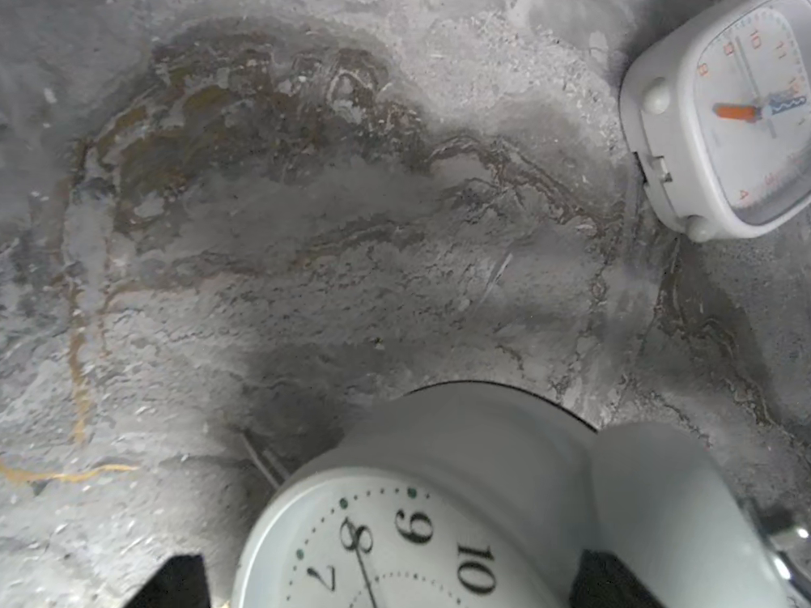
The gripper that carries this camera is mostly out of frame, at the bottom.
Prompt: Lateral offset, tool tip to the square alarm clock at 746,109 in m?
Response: 0.156 m right.

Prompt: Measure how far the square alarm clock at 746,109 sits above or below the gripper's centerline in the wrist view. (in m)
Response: 0.044 m up.

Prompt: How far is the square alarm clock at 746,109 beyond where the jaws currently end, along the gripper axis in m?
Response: 0.184 m.

